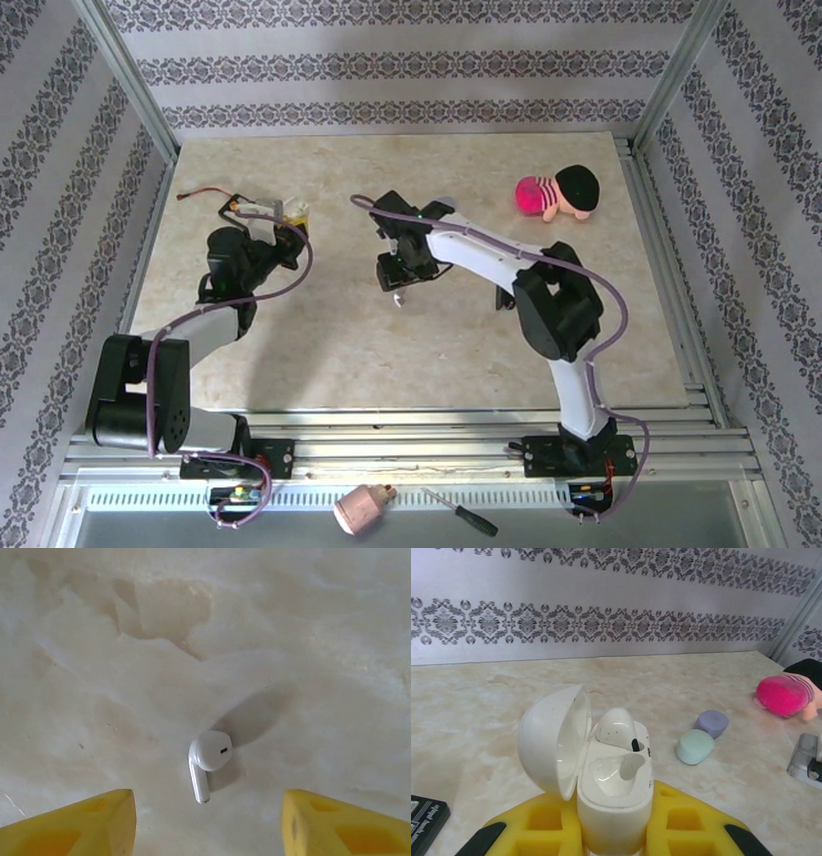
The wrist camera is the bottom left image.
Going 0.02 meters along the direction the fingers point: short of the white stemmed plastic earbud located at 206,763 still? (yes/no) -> Yes.
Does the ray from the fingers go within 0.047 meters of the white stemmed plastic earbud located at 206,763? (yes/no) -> Yes.
